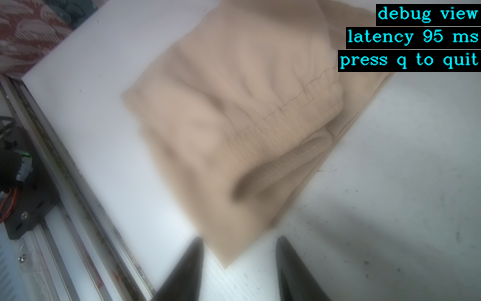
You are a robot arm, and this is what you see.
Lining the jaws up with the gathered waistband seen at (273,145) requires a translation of 3.4 cm right and 1.7 cm up.
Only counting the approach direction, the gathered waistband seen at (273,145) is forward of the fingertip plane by 8.2 cm.
